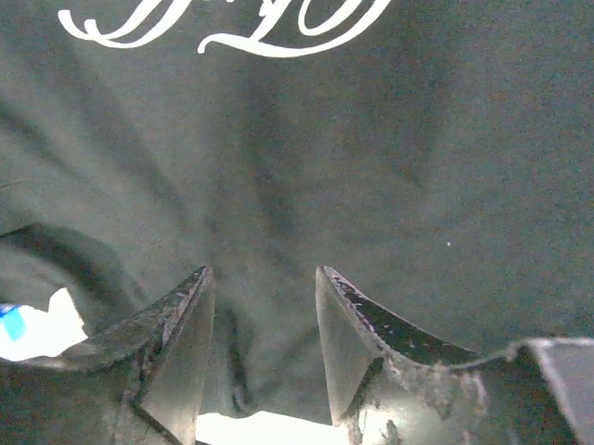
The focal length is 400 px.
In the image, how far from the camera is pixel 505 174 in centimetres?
17.1

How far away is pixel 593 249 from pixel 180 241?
0.182m

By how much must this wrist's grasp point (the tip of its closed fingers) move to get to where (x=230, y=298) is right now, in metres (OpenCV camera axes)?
(-0.022, 0.018, 0.053)

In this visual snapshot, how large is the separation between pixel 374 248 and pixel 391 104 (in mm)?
64

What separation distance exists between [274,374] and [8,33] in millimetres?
208

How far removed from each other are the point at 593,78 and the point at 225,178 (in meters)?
0.149

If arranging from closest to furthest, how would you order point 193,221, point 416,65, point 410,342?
point 410,342, point 416,65, point 193,221

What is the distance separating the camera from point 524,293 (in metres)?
0.184

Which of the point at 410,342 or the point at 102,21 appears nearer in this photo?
the point at 410,342

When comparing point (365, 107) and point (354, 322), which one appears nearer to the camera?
point (354, 322)

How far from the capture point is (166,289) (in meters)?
0.198

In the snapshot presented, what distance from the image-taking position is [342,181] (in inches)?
7.07

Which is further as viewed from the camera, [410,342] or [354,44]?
[354,44]

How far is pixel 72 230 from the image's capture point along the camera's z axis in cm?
20.1

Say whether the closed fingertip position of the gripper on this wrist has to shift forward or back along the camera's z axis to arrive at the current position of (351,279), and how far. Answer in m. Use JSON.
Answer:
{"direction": "forward", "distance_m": 0.044}

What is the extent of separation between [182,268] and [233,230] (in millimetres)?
34

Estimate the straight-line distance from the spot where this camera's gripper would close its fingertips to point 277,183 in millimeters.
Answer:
51

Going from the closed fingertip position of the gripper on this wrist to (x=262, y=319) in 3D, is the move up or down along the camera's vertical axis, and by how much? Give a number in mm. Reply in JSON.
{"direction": "down", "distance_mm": 29}

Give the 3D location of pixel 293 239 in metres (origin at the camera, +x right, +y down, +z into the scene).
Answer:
(-0.002, 0.008, 0.190)

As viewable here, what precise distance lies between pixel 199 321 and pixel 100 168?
0.372 feet

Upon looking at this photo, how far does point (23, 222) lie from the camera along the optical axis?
0.201 metres

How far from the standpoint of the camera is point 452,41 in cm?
15.8

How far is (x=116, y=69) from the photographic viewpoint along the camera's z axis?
0.575ft

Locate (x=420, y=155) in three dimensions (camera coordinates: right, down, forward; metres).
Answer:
(0.051, -0.028, 0.172)

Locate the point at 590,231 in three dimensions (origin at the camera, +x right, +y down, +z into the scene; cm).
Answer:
(12.0, 0.4, 17.3)

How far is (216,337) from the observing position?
0.198 meters

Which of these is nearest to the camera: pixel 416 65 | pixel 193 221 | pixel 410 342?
pixel 410 342
